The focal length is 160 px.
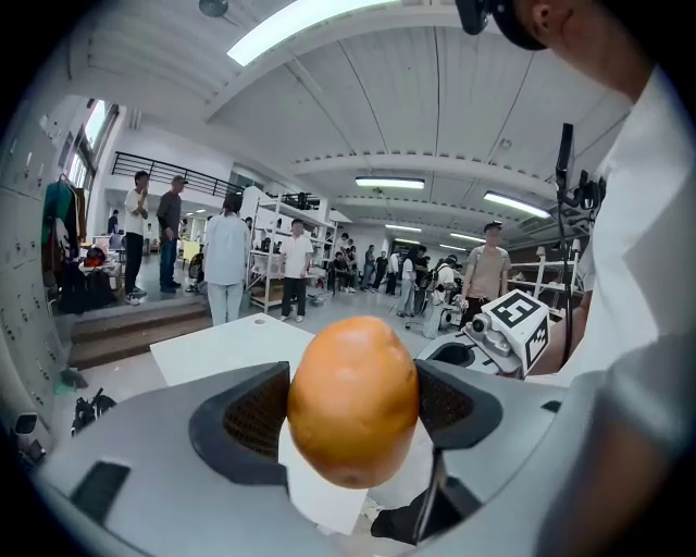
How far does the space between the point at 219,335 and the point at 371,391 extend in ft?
2.725

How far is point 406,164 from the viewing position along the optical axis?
219.4 cm

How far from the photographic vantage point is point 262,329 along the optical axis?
2.506 feet

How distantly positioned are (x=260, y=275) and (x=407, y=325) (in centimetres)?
301.3

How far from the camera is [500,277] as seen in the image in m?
1.414

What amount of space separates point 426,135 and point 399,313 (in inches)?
138.00

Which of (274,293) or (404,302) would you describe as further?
(404,302)

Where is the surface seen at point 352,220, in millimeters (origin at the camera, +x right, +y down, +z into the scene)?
(71, -2172, 5768)

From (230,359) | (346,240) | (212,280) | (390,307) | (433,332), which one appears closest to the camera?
(230,359)

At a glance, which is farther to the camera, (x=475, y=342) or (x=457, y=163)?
(x=457, y=163)

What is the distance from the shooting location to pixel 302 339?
0.759 meters

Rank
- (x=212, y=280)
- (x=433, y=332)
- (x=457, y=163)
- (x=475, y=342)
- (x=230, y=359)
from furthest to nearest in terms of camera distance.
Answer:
(x=433, y=332) → (x=457, y=163) → (x=212, y=280) → (x=230, y=359) → (x=475, y=342)

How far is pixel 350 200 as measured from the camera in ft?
14.984

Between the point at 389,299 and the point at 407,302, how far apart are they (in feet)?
5.053

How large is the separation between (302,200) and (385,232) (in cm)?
464.0

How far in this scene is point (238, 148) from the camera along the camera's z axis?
1.886 meters

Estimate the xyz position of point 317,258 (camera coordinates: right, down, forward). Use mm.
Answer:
(-788, -505, 3759)

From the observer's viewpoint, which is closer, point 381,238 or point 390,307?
point 390,307

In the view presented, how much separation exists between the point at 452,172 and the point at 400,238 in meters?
3.692

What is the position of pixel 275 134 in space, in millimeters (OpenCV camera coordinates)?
(-1191, -2312, 1967)

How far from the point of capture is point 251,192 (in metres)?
6.771

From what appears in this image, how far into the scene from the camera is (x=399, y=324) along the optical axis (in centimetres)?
327.7

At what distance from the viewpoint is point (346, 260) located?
17.657 feet
